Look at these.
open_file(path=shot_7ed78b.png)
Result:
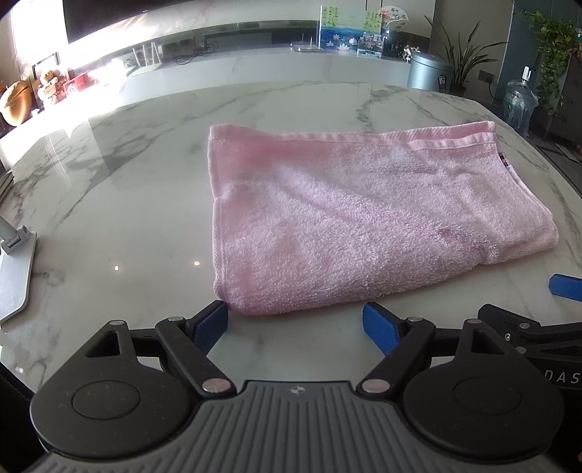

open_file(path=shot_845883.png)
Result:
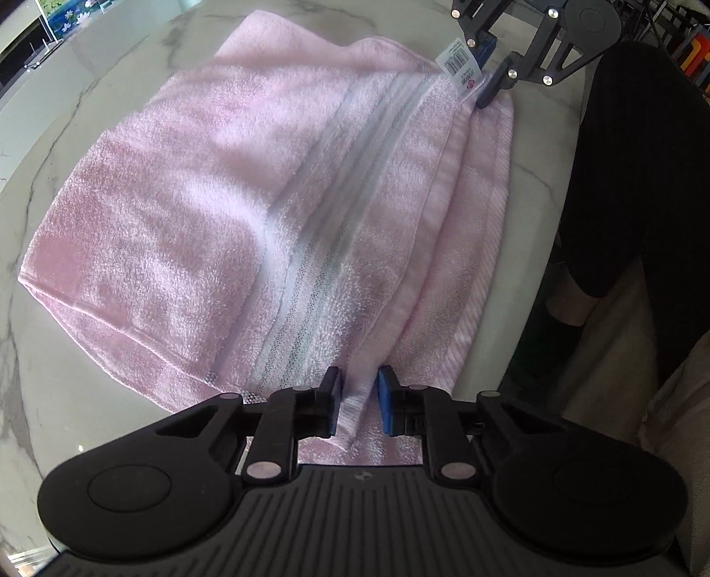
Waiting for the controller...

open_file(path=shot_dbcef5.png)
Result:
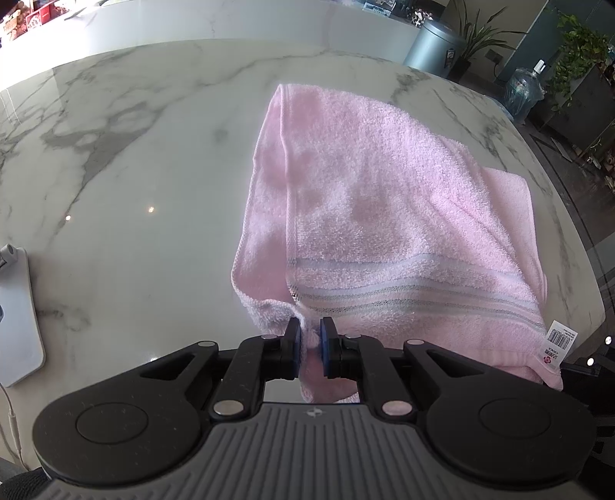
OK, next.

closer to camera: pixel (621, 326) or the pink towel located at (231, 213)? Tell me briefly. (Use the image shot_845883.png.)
The pink towel located at (231, 213) sits closer.
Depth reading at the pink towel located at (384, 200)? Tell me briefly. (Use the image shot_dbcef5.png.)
It's 23.5cm away.
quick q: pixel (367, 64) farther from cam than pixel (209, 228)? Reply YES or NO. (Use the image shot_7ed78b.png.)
YES
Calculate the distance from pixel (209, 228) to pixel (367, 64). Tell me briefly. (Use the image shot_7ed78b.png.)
It comes to 153.4cm.
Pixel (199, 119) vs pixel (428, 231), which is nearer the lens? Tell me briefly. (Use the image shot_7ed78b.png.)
Pixel (428, 231) is in front.
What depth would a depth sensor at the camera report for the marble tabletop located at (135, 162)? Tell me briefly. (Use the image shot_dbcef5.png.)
About 22.3cm from the camera.
